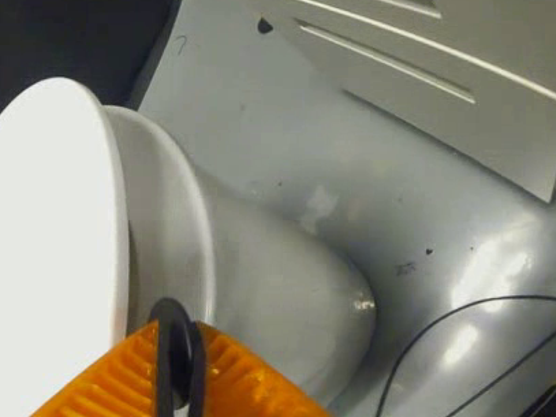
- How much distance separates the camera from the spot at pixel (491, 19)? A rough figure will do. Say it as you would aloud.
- one hundred ninety-four millimetres
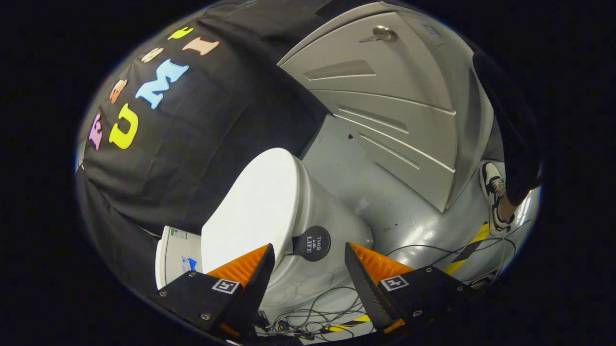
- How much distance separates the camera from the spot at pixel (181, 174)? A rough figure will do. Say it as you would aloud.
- seven hundred fifty-two millimetres
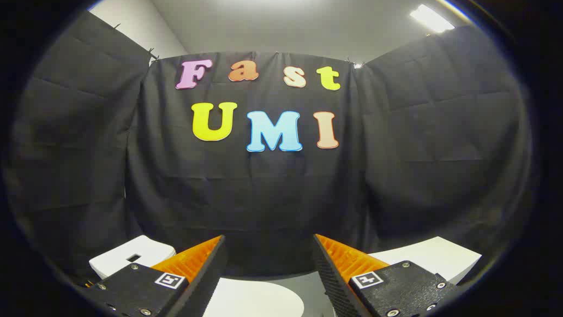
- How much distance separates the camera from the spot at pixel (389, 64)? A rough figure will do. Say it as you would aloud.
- one thousand twenty-four millimetres
